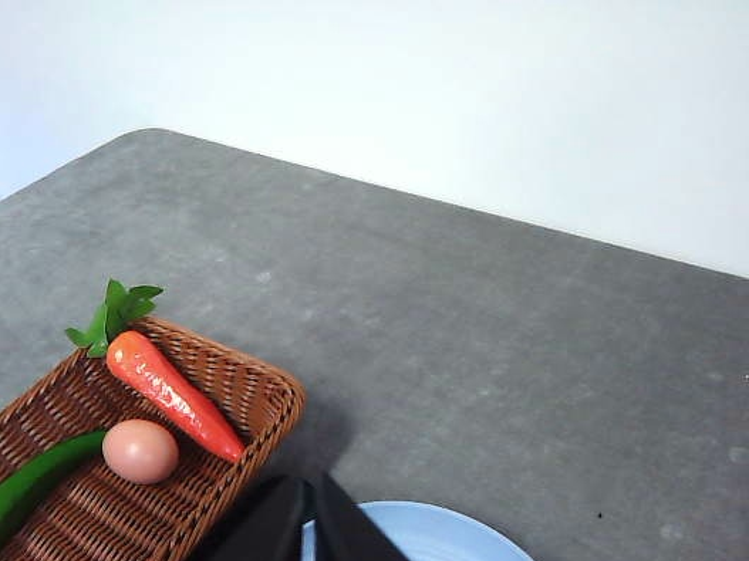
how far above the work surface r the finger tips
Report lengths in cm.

28.1 cm.

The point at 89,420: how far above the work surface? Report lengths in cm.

2.5 cm.

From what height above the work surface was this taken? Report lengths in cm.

38.4 cm.

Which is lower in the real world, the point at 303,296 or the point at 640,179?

The point at 303,296.

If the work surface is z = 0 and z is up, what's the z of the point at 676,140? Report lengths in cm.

11.1 cm.

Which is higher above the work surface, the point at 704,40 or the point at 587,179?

The point at 704,40.

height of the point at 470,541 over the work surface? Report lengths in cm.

2.7 cm.

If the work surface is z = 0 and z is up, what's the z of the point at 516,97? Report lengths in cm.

12.7 cm.

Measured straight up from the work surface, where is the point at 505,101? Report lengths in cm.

12.2 cm.

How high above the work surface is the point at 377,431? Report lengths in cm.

0.0 cm.

